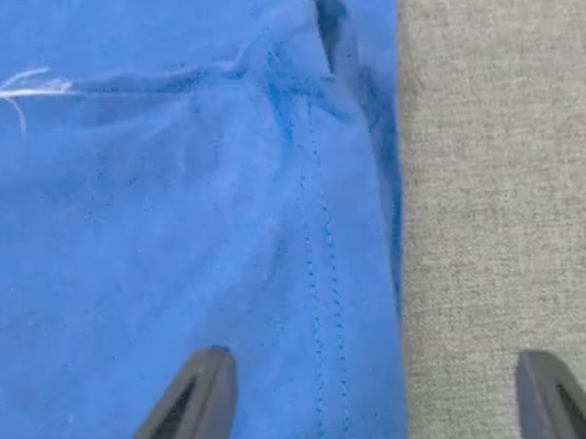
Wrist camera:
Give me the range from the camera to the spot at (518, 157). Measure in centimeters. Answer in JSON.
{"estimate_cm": 16.8}
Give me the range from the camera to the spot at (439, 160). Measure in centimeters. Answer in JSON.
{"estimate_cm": 17.1}
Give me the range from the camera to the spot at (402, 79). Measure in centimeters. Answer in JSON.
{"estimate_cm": 17.9}
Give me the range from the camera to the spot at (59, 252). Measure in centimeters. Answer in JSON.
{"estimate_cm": 17.9}
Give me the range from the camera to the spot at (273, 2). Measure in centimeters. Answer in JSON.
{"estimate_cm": 19.2}
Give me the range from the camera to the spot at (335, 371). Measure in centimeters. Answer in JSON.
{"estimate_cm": 15.2}
